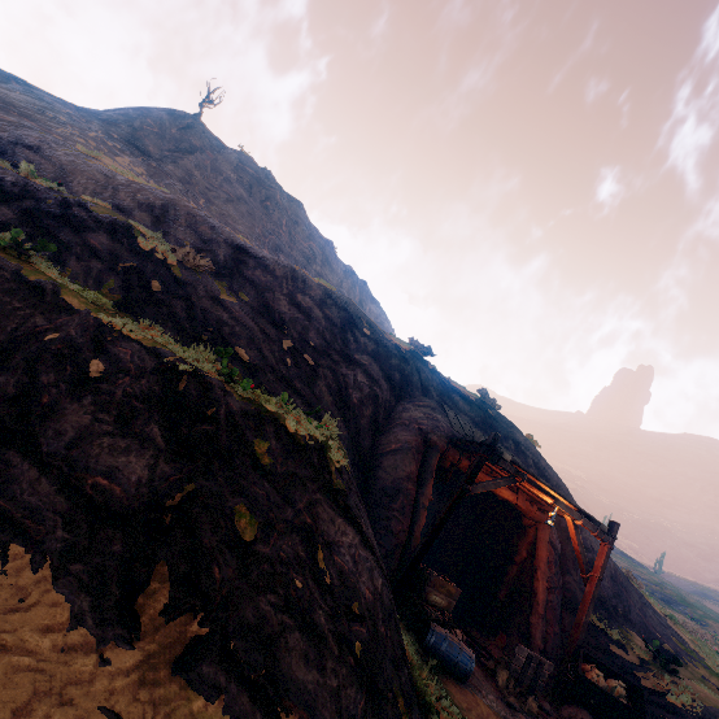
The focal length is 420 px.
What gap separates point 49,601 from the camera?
10.7ft

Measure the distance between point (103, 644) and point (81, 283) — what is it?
7.16 meters

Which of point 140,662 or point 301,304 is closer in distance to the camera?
point 140,662

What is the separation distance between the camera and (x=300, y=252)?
38.2 metres

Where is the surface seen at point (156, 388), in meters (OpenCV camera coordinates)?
(-2.86, 0.42, 5.89)

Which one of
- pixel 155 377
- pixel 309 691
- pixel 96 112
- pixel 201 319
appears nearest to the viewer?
pixel 309 691

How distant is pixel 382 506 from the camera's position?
1069 centimetres

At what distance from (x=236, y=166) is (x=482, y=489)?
35404mm

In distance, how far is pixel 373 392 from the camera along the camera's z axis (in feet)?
42.4

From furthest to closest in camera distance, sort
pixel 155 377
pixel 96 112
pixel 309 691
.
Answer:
1. pixel 96 112
2. pixel 155 377
3. pixel 309 691

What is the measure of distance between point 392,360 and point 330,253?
3149 cm

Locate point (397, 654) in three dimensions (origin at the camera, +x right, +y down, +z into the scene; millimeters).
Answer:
(484, 3706, 5119)

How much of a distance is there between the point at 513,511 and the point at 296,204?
35.3m

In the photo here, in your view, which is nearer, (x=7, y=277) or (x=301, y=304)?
(x=7, y=277)

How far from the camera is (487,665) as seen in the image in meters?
8.98

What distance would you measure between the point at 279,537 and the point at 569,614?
12.2 meters

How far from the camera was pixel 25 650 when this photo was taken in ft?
9.32

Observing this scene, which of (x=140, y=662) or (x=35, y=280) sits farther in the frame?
(x=35, y=280)

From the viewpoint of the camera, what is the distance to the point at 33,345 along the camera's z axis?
553cm

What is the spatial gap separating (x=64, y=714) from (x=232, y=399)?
413 cm

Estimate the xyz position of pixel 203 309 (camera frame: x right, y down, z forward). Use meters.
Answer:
(-3.87, -1.23, 10.38)

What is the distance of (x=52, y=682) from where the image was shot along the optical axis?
108 inches

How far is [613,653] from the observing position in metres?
11.6
